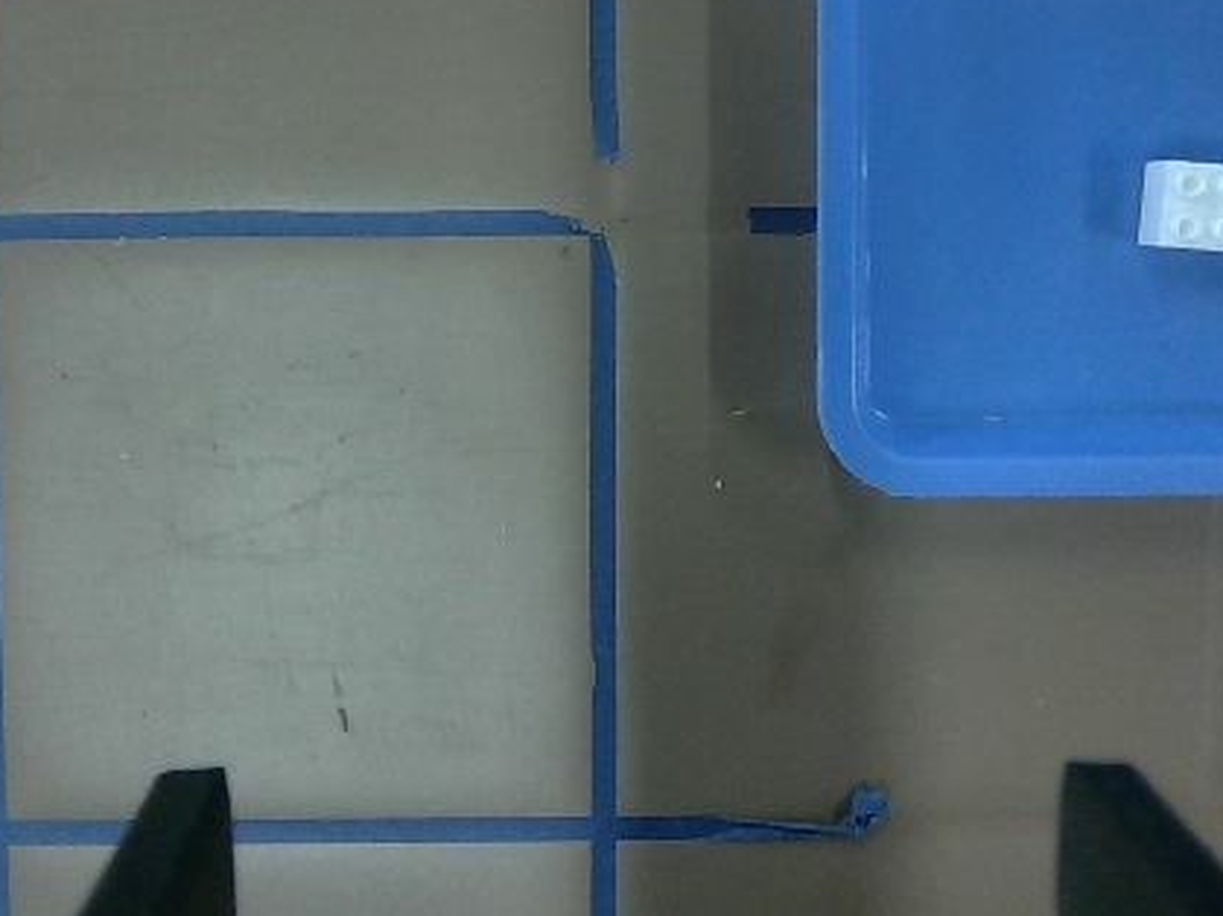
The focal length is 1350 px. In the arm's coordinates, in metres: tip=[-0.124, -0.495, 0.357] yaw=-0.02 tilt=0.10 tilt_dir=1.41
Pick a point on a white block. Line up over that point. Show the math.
White block: pixel (1198, 202)
Spot straight below the gripper: (576, 425)
Offset right in the picture ≈ 0.229 m
Offset up in the picture ≈ 0.082 m
Picture right, in the arm's axes = (cos(yaw), sin(yaw)) = (cos(-0.02), sin(-0.02)) = (1.000, -0.020)
Picture up, in the arm's axes = (-sin(yaw), cos(yaw)) = (0.020, 1.000)
Move = offset right × picture right + offset up × picture up = 0.229 × (1.000, -0.020) + 0.082 × (0.020, 1.000) = (0.231, 0.077) m
Target = tip + move = (-0.124, -0.495) + (0.231, 0.077) = (0.107, -0.418) m
Distance to move = √(0.231² + 0.077²) = 0.243 m
Lined up before moving (within 0.02 m)? 0.243 ≥ 0.02, so no
